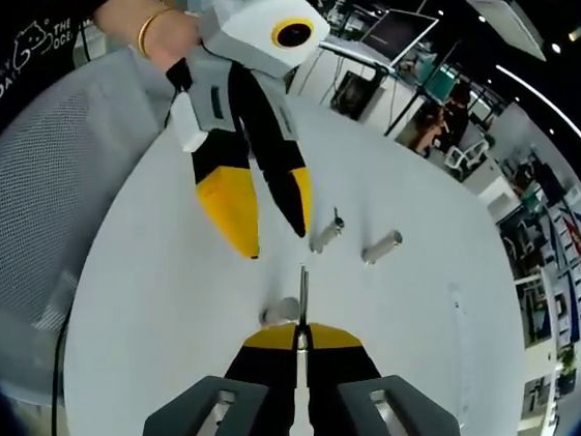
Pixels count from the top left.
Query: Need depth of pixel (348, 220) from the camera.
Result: 32.2 centimetres from the camera.
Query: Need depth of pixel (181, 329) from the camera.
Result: 17.1 centimetres from the camera.
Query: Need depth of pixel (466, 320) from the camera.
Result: 29.7 centimetres from the camera.
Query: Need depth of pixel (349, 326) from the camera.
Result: 23.0 centimetres from the camera.
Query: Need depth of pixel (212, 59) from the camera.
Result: 10.2 centimetres from the camera.
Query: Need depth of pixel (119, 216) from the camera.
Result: 20.4 centimetres from the camera.
